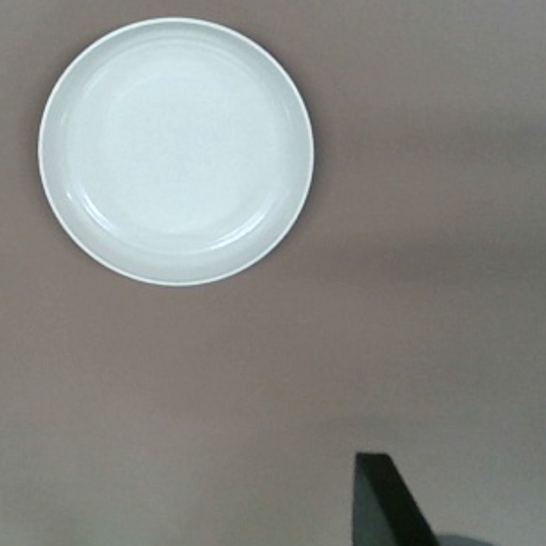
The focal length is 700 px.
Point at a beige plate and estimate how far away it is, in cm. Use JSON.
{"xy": [177, 148], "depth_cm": 52.2}
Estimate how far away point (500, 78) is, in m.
0.50
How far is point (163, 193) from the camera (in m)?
0.53
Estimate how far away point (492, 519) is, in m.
0.63
